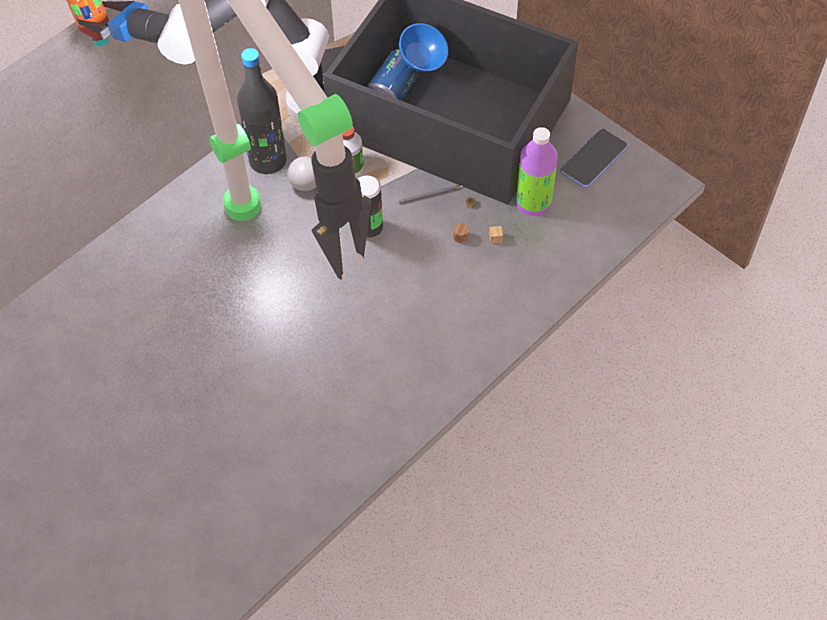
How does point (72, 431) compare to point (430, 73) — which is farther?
point (430, 73)

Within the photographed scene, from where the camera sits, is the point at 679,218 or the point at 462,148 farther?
the point at 679,218

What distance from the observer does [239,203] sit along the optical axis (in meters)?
2.470

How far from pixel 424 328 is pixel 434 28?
2.135 ft

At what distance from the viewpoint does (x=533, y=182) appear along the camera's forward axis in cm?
241.2

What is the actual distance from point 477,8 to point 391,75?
8.51 inches

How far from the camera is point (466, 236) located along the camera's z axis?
8.062 ft

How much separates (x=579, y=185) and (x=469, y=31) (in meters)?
0.392

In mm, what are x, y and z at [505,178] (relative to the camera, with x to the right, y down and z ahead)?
(175, -250, 2447)

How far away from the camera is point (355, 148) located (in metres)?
2.481

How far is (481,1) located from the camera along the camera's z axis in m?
3.711

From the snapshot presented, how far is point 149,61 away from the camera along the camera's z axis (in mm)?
2814

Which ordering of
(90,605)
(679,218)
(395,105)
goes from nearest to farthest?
(90,605) < (395,105) < (679,218)

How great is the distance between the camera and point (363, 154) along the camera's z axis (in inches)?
101.65

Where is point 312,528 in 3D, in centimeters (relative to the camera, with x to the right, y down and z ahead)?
(-16.9, 36.6, 216.4)

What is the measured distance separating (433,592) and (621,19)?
1.354 m

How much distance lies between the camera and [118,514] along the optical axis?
218.1 cm
